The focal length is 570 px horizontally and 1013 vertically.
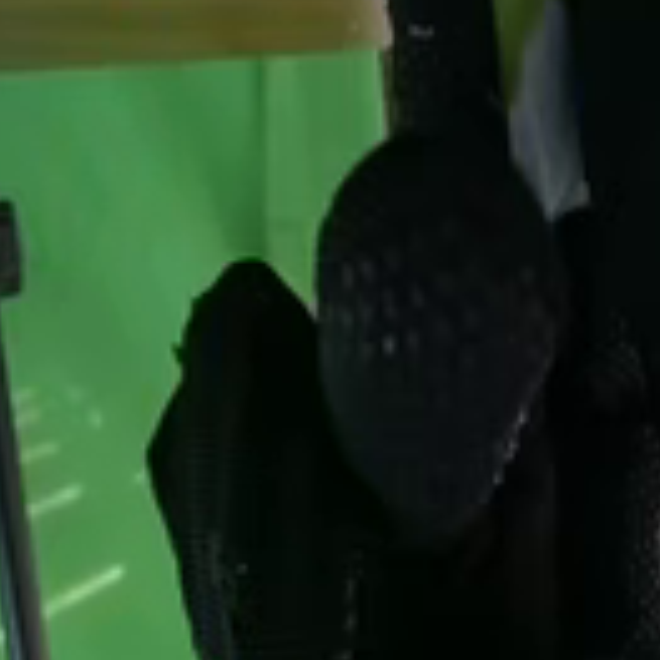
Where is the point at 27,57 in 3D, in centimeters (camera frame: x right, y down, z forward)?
(-15.6, -8.0, 33.0)

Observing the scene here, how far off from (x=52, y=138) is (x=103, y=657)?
0.547 m

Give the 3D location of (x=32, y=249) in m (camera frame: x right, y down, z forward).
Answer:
(-0.502, -0.078, 1.077)

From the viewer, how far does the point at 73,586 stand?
1.140 m

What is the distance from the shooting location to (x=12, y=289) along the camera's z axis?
36.7 centimetres

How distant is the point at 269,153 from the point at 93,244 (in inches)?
14.30

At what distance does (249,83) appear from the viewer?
1.249m

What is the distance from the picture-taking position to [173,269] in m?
1.193

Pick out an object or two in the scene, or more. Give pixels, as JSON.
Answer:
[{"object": "pale stem", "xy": [546, 113]}]

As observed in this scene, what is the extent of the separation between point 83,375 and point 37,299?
0.104m

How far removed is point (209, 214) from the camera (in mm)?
1224

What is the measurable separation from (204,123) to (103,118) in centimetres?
18.4

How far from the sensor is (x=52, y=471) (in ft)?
3.656

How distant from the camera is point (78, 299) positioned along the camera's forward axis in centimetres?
111.3

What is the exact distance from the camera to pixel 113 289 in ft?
3.742
